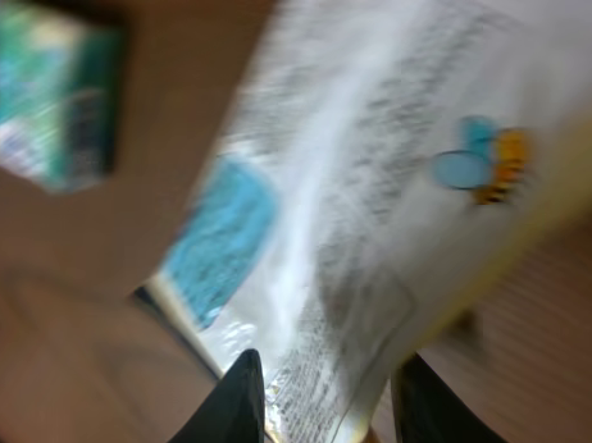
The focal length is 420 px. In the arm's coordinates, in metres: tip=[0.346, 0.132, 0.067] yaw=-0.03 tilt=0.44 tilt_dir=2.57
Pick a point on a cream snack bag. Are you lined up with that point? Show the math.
Cream snack bag: pixel (428, 135)
Going straight down, the gripper lands at: (386, 280)
Gap right in the image: about 0.012 m
Gap up in the image: about 0.055 m
Image right, in the arm's axes = (cos(yaw), sin(yaw)) = (cos(-0.03), sin(-0.03)) = (1.000, -0.030)
Image up, in the arm's axes = (-sin(yaw), cos(yaw)) = (0.030, 1.000)
Move = gap right * image right + gap up * image up = 0.012 * (1.000, -0.030) + 0.055 * (0.030, 1.000) = (0.014, 0.055) m
New position = tip + move = (0.346, 0.132) + (0.014, 0.055) = (0.360, 0.187) m
Distance to move = sqrt(0.014^2 + 0.055^2) = 0.057 m
Lined up (within 0.02 m)? 0.057 >= 0.02, so no
